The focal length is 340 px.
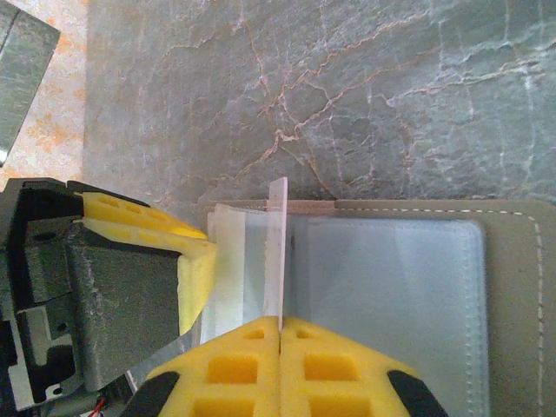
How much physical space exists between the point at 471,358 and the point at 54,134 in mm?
640

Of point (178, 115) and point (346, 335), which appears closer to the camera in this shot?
point (346, 335)

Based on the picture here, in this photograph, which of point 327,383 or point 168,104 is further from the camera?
point 168,104

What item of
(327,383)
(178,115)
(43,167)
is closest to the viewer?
(327,383)

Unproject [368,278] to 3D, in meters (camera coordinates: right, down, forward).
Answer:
(0.026, 0.021, 0.100)

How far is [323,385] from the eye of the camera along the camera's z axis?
6.0 centimetres

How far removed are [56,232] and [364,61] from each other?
11.3 centimetres

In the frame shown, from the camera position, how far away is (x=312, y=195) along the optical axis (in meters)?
0.127

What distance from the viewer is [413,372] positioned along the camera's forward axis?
64mm

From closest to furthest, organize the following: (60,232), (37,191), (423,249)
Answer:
(423,249)
(60,232)
(37,191)

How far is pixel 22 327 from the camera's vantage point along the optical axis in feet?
0.340

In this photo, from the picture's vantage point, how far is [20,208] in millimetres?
119

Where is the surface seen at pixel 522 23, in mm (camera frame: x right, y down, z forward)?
(54, -40, 75)

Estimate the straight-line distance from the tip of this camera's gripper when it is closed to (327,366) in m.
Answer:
0.023

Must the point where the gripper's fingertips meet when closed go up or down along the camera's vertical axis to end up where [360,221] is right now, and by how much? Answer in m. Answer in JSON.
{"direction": "up", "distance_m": 0.031}

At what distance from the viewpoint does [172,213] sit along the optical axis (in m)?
0.230

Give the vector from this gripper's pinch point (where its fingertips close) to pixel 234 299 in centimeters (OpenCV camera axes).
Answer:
(-2.1, 0.6, 5.5)

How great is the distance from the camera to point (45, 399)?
11.7 cm

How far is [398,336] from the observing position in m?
0.094

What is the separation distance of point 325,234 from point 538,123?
6.3cm

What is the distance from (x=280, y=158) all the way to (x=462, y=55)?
0.246ft

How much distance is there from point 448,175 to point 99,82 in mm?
430

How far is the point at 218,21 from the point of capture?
17.9 centimetres

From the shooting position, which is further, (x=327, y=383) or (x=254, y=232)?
(x=254, y=232)

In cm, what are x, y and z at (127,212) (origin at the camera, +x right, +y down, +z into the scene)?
(-7.1, 0.3, 15.5)

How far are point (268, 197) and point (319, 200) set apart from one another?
1.18 inches

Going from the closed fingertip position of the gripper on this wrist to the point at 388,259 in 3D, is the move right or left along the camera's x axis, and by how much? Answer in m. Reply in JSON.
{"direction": "right", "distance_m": 0.030}
